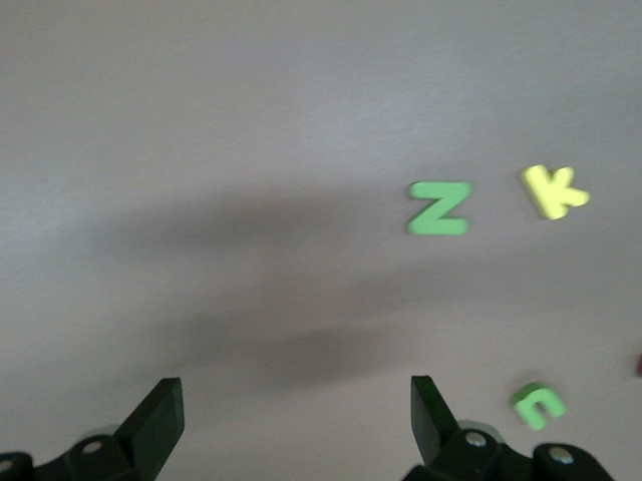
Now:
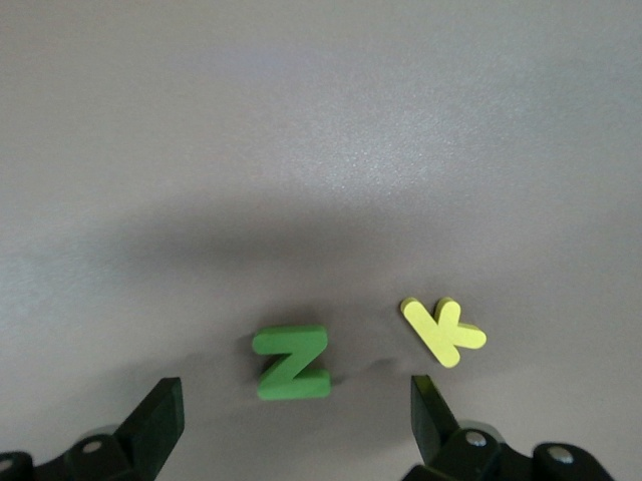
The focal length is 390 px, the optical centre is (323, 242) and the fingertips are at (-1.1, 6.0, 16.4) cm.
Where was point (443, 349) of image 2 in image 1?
[554, 204]
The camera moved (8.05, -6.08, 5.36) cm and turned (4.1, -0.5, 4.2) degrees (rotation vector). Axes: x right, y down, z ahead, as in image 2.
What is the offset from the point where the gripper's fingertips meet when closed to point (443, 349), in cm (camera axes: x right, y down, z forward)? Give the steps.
In image 1: (554, 204)
Lens distortion: small
With the camera's turn undone = (554, 204) rotated by (-4.1, 0.5, -4.2) degrees = (555, 215)
Shift in y = 215 − 349 = -134 px
Pixels from centre = 215 − 242 = -27 px
Depth = (focal length × move down − pixels from centre × move ahead) ÷ shift = (390 × (-6.08) − (-27) × 5.36) ÷ (-134) = (-2371.2 − (-144.72)) ÷ (-134) = -2226.48 ÷ (-134) = 16.6 cm
Right of the camera = (x − centre x) × depth ÷ focal length = (443 − 323) × 16.6 ÷ 390 = 5.1 cm
Down from the camera = (y − centre y) × depth ÷ focal length = (349 − 242) × 16.6 ÷ 390 = 4.6 cm
From the fingertips = (right, down, depth) − fingertips = (5.1, 4.6, 16.6) − (-1.1, 6.0, 16.4) = (6.2, -1.4, 0.2) cm
Between the fingers? no
